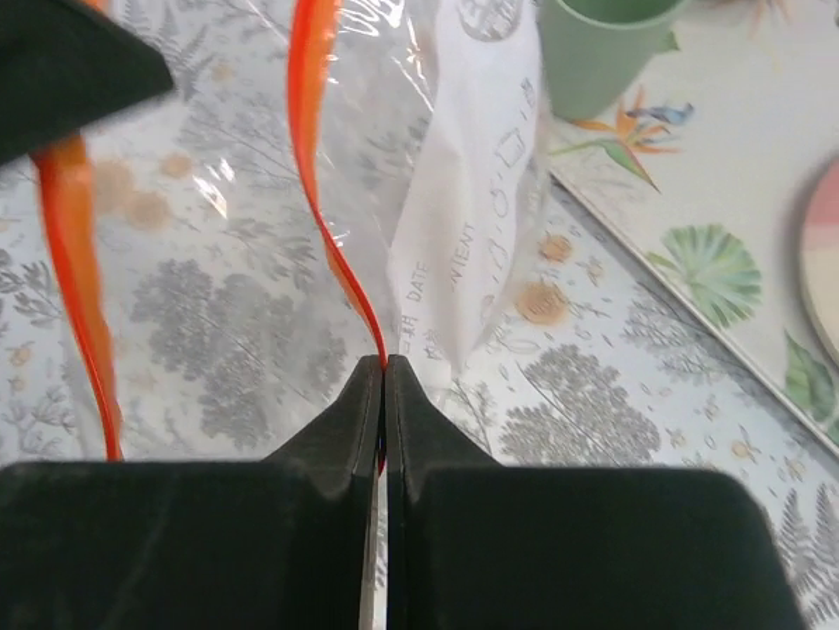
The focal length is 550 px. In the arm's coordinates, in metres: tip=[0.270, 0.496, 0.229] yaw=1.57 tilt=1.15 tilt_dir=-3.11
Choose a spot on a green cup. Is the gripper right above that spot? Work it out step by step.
Green cup: at (609, 7)
Spot straight below the gripper: (415, 418)
Offset right in the image ≈ 0.126 m
Offset up in the image ≈ 0.241 m
Image right, in the arm's axes = (cos(yaw), sin(yaw)) = (cos(1.57), sin(1.57)) = (0.001, 1.000)
Image up, in the arm's axes = (-sin(yaw), cos(yaw)) = (-1.000, 0.001)
Move = offset right * image right + offset up * image up = 0.126 * (0.001, 1.000) + 0.241 * (-1.000, 0.001) = (-0.241, 0.126) m
Target = tip + move = (0.270, 0.496) + (-0.241, 0.126) = (0.029, 0.622) m
Length of the move = sqrt((-0.241)^2 + 0.126^2) = 0.272 m
Lined up (within 0.02 m)? 0.272 >= 0.02, so no
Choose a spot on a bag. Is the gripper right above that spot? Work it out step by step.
Bag: at (181, 312)
Spot straight below the gripper: (415, 418)
Offset right in the image ≈ -0.156 m
Offset up in the image ≈ 0.070 m
Image right, in the arm's axes = (cos(yaw), sin(yaw)) = (cos(1.57), sin(1.57)) = (0.001, 1.000)
Image up, in the arm's axes = (-sin(yaw), cos(yaw)) = (-1.000, 0.001)
Move = offset right * image right + offset up * image up = -0.156 * (0.001, 1.000) + 0.070 * (-1.000, 0.001) = (-0.070, -0.156) m
Target = tip + move = (0.270, 0.496) + (-0.070, -0.156) = (0.200, 0.340) m
Length of the move = sqrt((-0.070)^2 + (-0.156)^2) = 0.171 m
Lined up (within 0.02 m)? 0.171 >= 0.02, so no
